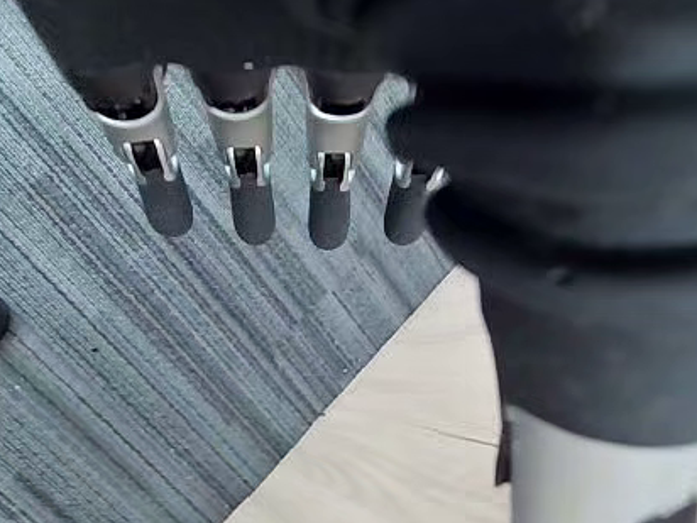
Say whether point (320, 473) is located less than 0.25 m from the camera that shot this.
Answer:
No.
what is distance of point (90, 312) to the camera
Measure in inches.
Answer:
Around 21.6 in.
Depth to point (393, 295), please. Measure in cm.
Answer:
Somewhere near 77.2 cm.
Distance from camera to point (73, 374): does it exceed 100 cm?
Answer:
No.
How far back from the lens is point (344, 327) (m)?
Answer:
It's 0.720 m away.
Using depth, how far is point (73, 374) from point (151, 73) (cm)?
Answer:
Best guess: 52.4 cm.
